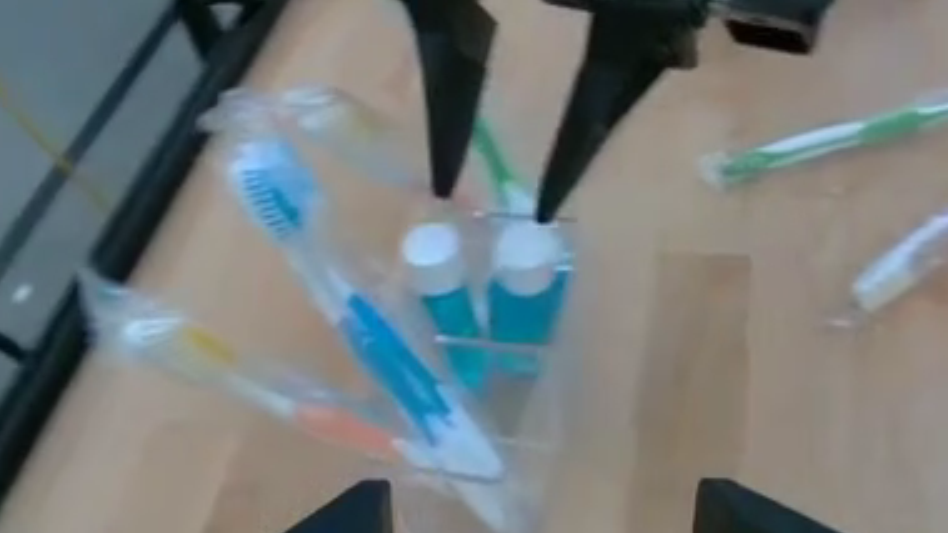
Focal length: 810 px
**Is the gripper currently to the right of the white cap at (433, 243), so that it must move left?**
Yes

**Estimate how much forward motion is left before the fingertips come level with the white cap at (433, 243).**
Roughly 8.6 inches

